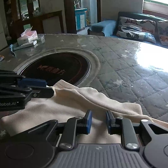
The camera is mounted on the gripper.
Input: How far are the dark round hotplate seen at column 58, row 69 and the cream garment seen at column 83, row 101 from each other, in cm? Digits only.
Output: 20.0
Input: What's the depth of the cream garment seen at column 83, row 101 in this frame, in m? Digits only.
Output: 0.170
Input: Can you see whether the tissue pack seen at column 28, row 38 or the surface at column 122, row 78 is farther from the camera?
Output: tissue pack seen at column 28, row 38
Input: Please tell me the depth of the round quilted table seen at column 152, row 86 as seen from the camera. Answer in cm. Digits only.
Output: 23.2
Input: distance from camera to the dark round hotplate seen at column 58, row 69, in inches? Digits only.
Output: 13.4
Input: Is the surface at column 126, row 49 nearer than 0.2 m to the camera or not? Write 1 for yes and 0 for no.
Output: 0
